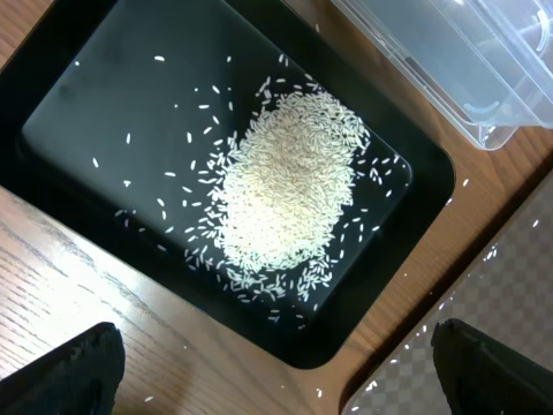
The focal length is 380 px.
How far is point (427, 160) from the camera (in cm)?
28.4
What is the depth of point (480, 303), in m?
0.335
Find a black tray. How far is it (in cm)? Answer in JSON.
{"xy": [82, 90], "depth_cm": 24.7}
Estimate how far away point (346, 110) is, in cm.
28.5
